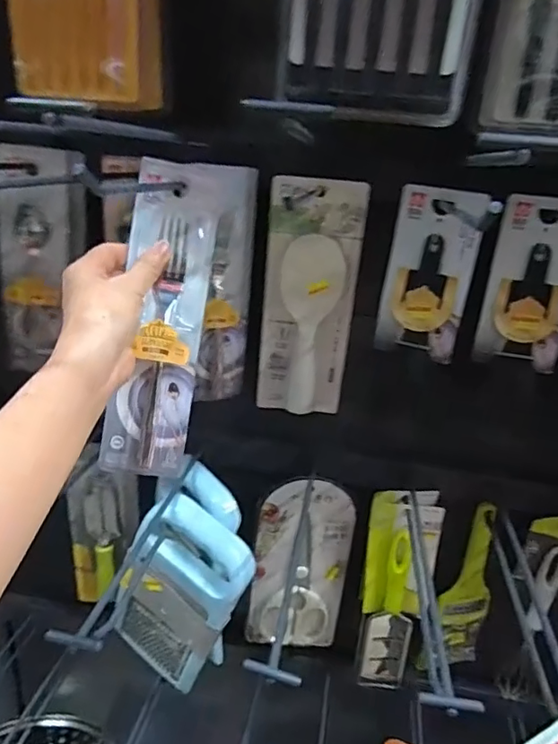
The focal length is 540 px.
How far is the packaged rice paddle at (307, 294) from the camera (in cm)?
58.3
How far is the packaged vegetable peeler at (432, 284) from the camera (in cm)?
50.6
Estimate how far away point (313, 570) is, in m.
0.684
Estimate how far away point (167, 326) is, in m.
0.420
